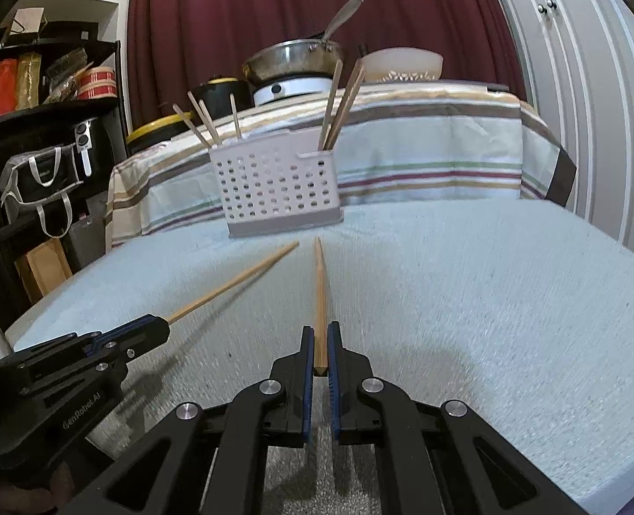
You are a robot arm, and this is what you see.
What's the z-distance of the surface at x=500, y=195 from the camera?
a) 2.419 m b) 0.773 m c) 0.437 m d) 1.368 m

c)

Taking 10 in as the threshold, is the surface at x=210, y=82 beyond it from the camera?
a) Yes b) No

a)

